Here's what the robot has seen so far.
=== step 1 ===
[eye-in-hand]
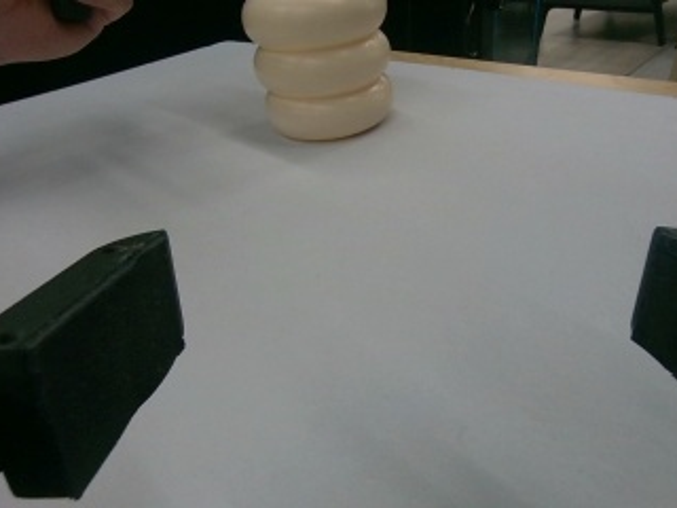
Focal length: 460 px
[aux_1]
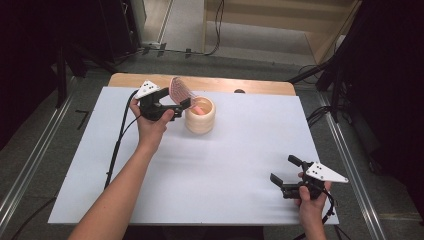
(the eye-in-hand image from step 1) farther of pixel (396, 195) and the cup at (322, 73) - The cup at (322, 73).
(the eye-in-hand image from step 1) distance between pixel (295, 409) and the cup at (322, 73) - 0.235 m.
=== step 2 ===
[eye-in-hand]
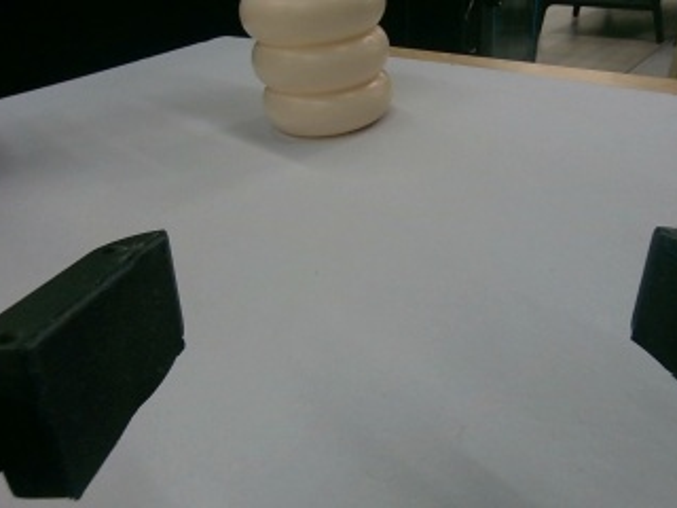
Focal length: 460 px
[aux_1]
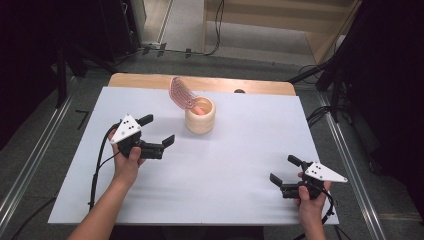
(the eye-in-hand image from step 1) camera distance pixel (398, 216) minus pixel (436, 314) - 0.063 m.
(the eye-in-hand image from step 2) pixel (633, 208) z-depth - 0.225 m.
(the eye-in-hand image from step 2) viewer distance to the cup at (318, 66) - 0.313 m.
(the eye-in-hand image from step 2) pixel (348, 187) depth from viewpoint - 0.284 m.
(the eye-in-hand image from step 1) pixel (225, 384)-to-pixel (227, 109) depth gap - 0.266 m.
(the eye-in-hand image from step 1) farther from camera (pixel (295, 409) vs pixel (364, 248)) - Pixel (364, 248).
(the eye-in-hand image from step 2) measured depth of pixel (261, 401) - 0.169 m.
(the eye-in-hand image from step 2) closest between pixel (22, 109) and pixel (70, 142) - Pixel (70, 142).
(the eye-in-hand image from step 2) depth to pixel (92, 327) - 0.068 m.
